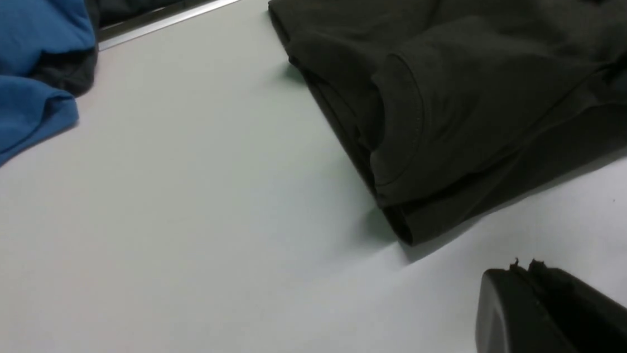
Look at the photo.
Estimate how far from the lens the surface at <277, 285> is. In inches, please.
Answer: Close to 12.5 in.
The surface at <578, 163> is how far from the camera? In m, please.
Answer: Somewhere near 0.358 m.
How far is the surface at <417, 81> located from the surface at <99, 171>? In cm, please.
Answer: Around 23.1 cm, point to point.
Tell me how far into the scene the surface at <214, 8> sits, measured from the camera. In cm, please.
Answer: Close to 45.7 cm.
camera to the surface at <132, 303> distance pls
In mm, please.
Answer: Maybe 314 mm.
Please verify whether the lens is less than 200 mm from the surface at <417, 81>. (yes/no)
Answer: No
